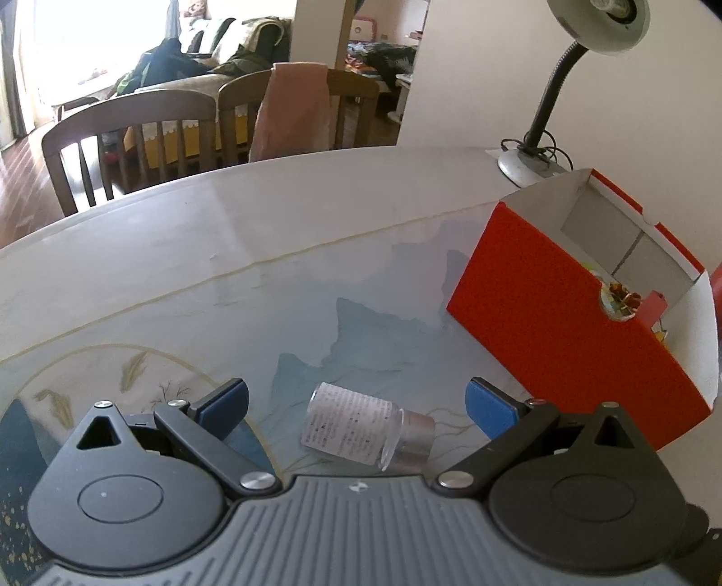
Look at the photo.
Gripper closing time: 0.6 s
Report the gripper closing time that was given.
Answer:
The gripper closing time is 0.6 s.
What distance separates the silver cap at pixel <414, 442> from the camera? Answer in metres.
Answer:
0.160
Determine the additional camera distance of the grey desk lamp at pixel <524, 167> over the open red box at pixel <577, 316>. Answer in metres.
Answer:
0.298
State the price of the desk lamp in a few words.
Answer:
Can't tell from the photo.
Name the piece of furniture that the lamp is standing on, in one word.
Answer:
Table
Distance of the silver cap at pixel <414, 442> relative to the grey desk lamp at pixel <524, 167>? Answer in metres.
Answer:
0.496
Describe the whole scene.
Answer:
A small labelled bottle lies on its side on a pale patterned table, between the two jaws of a dark gripper. An open red box and a desk lamp are on the right side of the table. Wooden chairs, one with a pink cloth over its back, stand behind the table in front of a bright, cluttered living area.
